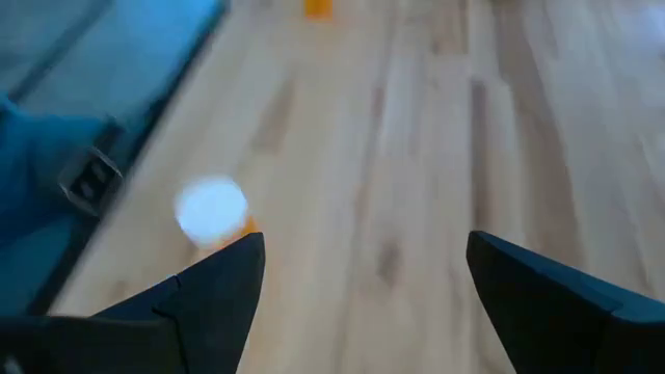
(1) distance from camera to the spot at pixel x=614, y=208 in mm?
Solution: 286 millimetres
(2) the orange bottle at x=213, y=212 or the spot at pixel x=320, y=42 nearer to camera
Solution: the orange bottle at x=213, y=212
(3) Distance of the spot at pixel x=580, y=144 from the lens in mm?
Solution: 322 millimetres
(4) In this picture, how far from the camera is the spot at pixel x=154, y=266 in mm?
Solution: 273 millimetres
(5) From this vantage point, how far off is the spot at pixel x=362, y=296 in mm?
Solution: 252 millimetres
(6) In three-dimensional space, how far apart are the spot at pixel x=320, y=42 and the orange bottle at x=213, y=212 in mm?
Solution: 280 millimetres
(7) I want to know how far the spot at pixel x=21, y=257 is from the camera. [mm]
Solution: 284 millimetres
